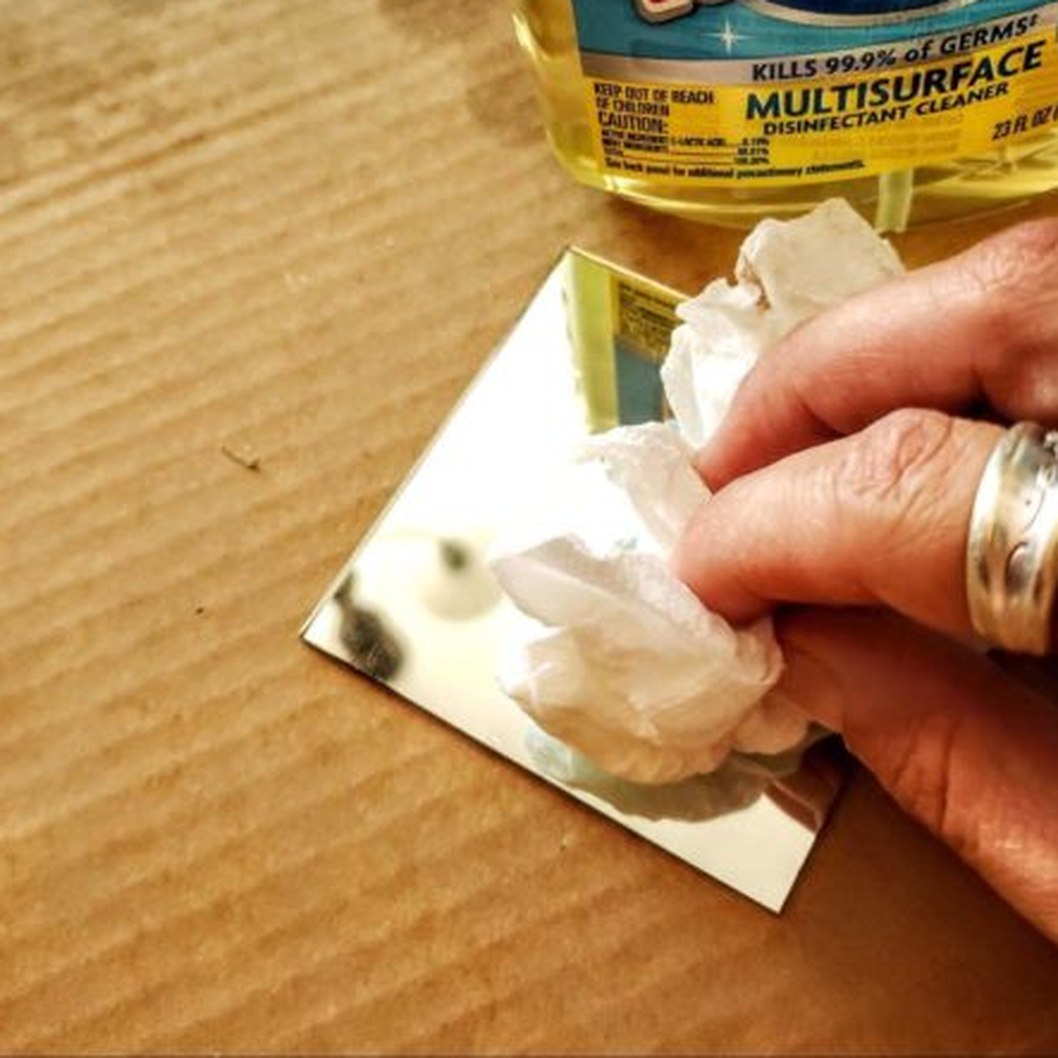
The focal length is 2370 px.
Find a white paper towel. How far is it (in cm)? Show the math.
Position in the image: (626, 588)
Edge pixels: (598, 765), (832, 201)
Size in the image = √((832 − 598)² + (765 − 201)²) = 611 px
Actual size ≈ 7.6 cm
Distance = focal length × actual size / size in the image = 2370 × 7.6 / 611 = 29.5 cm
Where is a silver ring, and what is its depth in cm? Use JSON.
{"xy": [1032, 529], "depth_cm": 24.9}
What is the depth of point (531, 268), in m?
0.353
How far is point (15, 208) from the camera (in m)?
0.362
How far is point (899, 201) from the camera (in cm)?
34.7
